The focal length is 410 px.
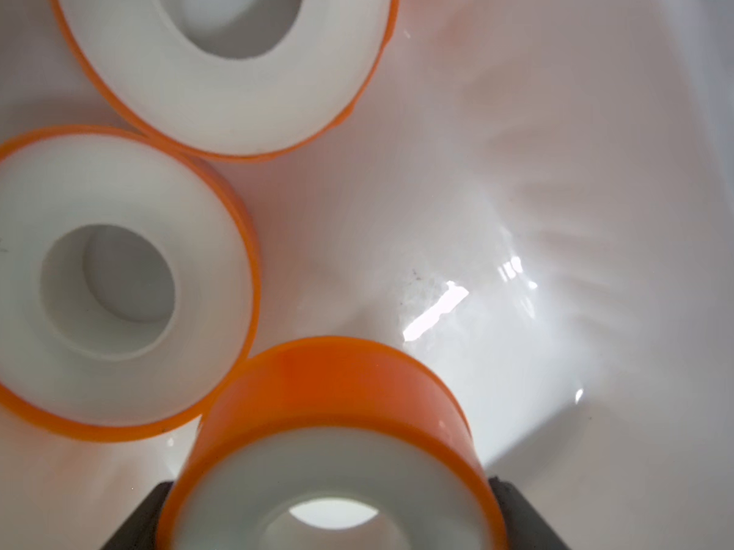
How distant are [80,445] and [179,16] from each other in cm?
10.6

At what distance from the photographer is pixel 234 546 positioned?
0.225 feet

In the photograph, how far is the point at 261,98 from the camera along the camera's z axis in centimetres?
8.9

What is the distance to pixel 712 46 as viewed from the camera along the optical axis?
0.13 m

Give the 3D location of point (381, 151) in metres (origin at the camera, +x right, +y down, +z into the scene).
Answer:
(0.004, -0.033, 0.118)

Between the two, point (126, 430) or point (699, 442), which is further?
point (699, 442)

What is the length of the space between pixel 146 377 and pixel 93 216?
3.8cm

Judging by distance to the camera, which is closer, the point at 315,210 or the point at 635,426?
the point at 315,210

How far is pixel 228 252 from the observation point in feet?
0.32

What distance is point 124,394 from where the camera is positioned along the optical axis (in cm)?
10.0

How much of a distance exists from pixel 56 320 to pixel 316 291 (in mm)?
66

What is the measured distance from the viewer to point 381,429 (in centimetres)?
6.4

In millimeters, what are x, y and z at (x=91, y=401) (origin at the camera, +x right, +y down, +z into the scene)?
(-68, 29, 99)

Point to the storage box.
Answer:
[595, 193]

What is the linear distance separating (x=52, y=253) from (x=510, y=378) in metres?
0.14

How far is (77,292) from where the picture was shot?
0.10m

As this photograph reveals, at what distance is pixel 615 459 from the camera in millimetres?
147

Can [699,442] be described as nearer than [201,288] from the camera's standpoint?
No
